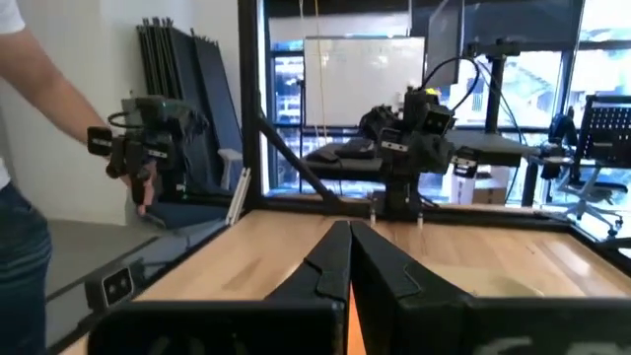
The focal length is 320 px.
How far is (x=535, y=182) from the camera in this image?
2.755 meters

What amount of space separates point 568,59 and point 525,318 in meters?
4.237

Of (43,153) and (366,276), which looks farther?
(43,153)

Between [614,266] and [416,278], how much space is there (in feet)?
2.281

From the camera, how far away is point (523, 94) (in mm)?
3412

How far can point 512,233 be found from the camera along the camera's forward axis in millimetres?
690

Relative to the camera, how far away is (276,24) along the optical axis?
11.548ft

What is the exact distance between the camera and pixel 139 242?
265.8 centimetres

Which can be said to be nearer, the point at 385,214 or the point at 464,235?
the point at 464,235

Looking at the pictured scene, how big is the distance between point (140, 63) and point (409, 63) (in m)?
2.482

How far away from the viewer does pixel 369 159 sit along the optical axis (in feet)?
3.822

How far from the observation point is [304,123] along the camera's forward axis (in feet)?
11.463

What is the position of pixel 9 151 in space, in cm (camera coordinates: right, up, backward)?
(-289.7, 26.1, -294.9)

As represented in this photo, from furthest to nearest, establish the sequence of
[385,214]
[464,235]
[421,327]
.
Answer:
1. [385,214]
2. [464,235]
3. [421,327]

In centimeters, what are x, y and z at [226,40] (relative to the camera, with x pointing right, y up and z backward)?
(-91.8, 134.9, -310.1)

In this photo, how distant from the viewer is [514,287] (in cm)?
44.9

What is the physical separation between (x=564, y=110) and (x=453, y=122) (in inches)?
143.53

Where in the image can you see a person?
(21, 199)
